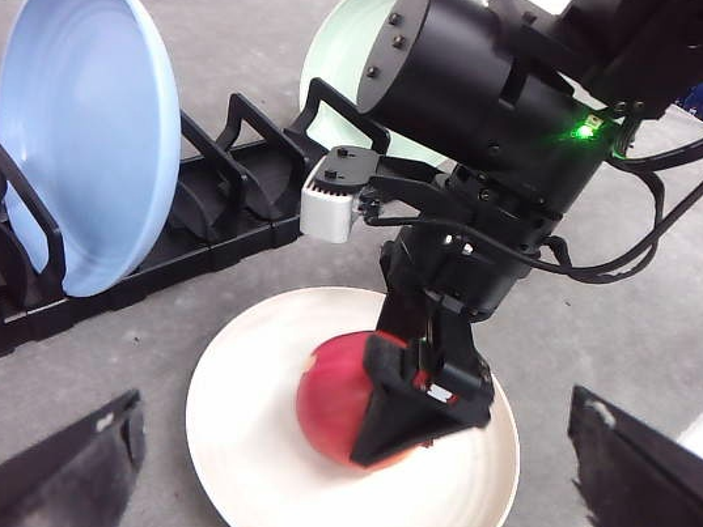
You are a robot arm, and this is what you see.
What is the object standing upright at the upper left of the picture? A light blue plate
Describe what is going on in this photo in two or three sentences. A black robot arm reaches in from the upper right, with its gripper at a red, rounded object resting on a cream plate. A light blue plate stands in a black rack on the left, and a pale green plate is behind the arm, all on a grey surface. Dark, blurry gripper fingers show at the lower left and right edges.
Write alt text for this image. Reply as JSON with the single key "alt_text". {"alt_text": "A black robotic gripper at a red, rounded object on a cream plate, beside a black rack holding a light blue plate on a grey surface."}
need distance the round blue plate at pixel 87,122 to the spot at 291,334 About 201 millimetres
